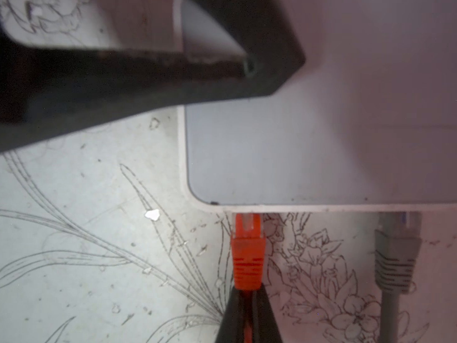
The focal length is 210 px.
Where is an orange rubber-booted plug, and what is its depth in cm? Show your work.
Position in the image: (248, 239)
Edge pixels: (231, 252), (264, 252)
Size in pixels = 264 - 231 = 33 px
Actual size ≈ 1.2 cm
Distance from the camera = focal length × actual size / size in pixels = 210 × 1.2 / 33 = 7.6 cm
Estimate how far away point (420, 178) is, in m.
0.07
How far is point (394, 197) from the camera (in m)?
0.07
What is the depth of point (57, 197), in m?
0.09
